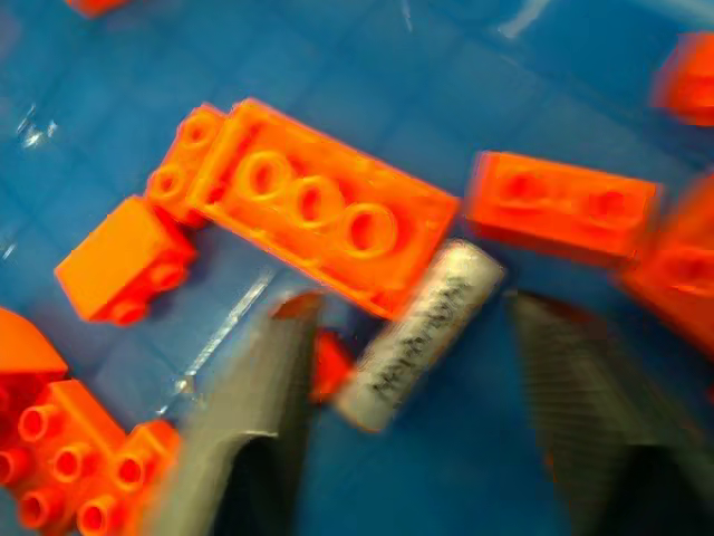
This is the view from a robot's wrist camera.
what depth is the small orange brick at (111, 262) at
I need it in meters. 0.126m.
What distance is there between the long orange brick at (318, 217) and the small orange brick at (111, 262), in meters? 0.063m.
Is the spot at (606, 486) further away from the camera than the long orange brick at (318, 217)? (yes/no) No.
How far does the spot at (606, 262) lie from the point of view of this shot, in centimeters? 10.1cm.
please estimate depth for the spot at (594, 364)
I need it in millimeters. 69mm.
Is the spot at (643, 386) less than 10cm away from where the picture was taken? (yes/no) Yes.
